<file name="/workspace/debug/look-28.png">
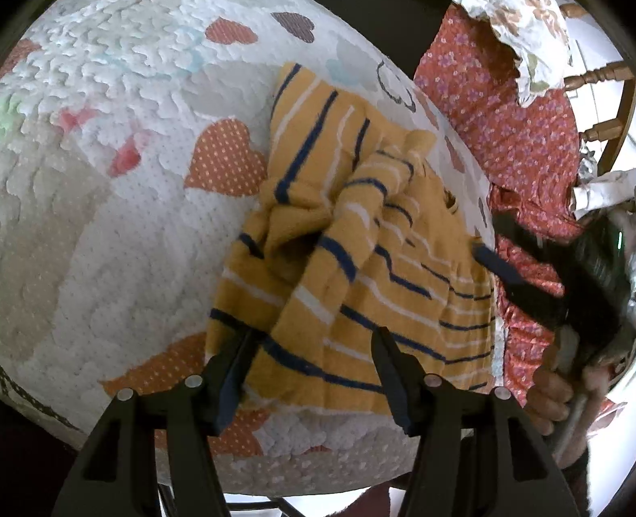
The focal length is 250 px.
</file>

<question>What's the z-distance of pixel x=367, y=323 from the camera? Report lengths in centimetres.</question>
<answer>It's roughly 15.9 centimeters from the lens.</answer>
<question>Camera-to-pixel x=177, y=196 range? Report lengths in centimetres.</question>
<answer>11.8 centimeters from the camera.</answer>
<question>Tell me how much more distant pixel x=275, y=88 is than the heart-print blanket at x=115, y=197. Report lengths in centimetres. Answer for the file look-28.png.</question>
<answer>8.5 centimeters behind.</answer>
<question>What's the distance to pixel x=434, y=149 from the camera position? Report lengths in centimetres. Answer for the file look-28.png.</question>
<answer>Maybe 38.3 centimeters.</answer>
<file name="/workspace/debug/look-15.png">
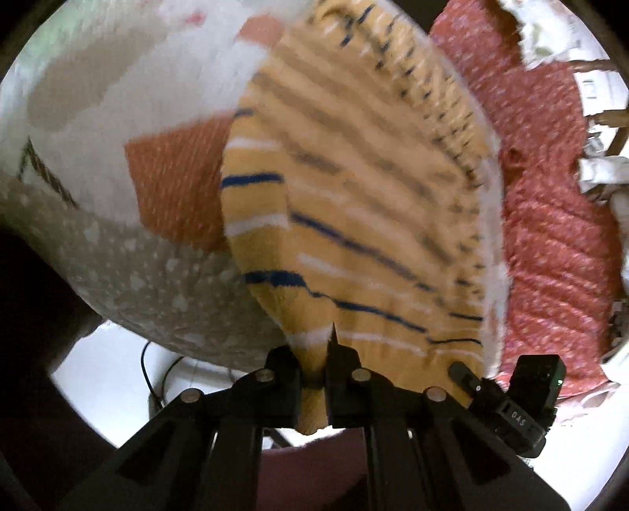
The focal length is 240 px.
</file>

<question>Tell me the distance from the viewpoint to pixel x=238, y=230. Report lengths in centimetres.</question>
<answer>Maybe 10.0 centimeters.</answer>
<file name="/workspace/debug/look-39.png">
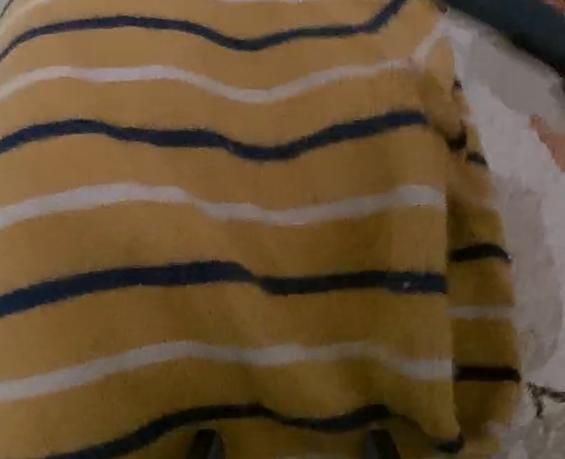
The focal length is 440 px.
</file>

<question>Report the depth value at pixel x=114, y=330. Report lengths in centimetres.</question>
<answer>Close to 10.0 centimeters.</answer>
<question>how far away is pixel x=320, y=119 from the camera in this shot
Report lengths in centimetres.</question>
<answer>Roughly 13.4 centimeters.</answer>
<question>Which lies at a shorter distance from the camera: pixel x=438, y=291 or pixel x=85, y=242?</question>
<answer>Going with pixel x=85, y=242.</answer>
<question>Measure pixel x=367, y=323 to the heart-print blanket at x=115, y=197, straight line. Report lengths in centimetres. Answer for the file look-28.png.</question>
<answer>Just about 16.9 centimeters.</answer>
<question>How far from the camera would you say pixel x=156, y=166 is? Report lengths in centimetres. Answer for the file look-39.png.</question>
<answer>11.4 centimeters or so.</answer>
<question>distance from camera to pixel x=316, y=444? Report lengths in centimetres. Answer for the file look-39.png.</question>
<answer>The depth is 12.1 centimeters.</answer>
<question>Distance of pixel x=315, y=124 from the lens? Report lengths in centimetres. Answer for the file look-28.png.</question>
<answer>The camera is 17.1 centimeters from pixel x=315, y=124.</answer>
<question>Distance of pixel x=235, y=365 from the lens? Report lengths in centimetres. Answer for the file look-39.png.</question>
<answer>Close to 11.4 centimeters.</answer>
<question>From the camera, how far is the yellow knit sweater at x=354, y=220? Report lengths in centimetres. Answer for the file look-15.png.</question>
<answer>The yellow knit sweater at x=354, y=220 sits about 15.7 centimeters away.</answer>
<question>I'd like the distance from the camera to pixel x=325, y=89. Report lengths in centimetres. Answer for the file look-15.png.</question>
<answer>The depth is 14.2 centimeters.</answer>
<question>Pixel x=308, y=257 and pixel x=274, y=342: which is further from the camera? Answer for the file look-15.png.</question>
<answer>That's pixel x=274, y=342.</answer>
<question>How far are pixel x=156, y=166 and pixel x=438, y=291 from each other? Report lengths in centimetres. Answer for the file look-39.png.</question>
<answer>My estimate is 8.7 centimeters.</answer>
